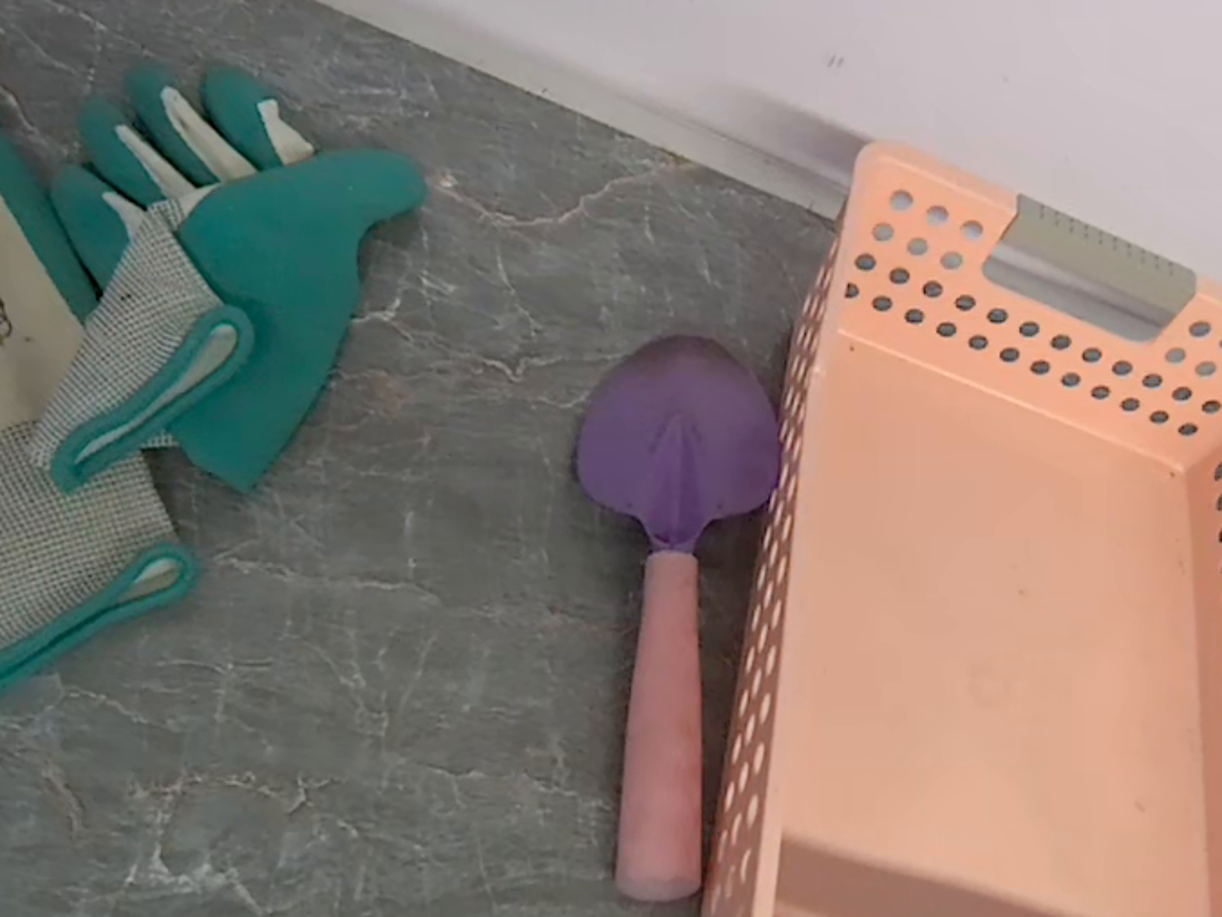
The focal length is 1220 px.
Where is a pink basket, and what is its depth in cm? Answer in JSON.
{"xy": [1056, 840], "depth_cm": 43.7}
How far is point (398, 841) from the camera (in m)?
0.36
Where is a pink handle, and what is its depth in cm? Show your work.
Position in the image: (658, 794)
Endpoints: (659, 550), (659, 901)
Span in pixels = 901 - 550 = 351 px
Physical span ≈ 10.4 cm
Depth = focal length * physical span / span in pixels = 1220 * 10.4 / 351 = 36.1 cm
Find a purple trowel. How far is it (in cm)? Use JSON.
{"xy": [682, 456], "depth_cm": 42.2}
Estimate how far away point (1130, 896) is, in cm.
43.8
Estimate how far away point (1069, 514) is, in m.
0.51
